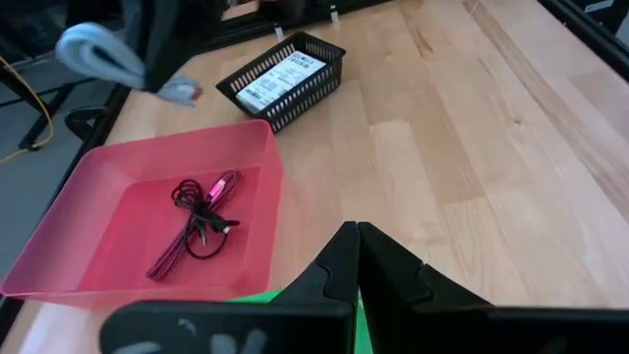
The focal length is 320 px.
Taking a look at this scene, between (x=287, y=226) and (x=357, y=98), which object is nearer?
(x=287, y=226)

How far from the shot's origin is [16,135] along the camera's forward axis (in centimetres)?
236.1

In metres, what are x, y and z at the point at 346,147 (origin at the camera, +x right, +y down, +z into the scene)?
(0.035, -0.039, 0.389)

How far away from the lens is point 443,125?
0.374 metres

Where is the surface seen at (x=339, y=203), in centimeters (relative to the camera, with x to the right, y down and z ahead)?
(2.4, 2.5, 34.4)

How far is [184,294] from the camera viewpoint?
0.883 feet

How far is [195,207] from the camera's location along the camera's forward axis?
344 mm

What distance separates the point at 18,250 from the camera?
5.286 ft

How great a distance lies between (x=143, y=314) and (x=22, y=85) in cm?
319.2

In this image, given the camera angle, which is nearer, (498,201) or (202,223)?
(498,201)

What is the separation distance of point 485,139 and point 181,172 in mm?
374

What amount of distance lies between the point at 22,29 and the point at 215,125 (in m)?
3.791

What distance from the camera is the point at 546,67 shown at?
1.278 ft

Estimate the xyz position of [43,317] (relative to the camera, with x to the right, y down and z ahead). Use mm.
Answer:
(-300, 150, 345)

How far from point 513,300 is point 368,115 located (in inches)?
10.18

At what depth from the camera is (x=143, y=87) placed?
0.748 feet

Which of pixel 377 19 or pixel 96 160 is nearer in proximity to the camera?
pixel 96 160

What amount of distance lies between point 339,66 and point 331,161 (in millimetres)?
144

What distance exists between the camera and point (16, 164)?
2.115 m

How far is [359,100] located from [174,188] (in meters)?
0.272

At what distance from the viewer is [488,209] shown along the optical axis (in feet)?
0.980

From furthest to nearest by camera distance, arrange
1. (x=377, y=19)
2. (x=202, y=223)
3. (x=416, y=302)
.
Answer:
(x=377, y=19), (x=202, y=223), (x=416, y=302)

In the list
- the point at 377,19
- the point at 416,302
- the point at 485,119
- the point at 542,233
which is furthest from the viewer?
the point at 377,19
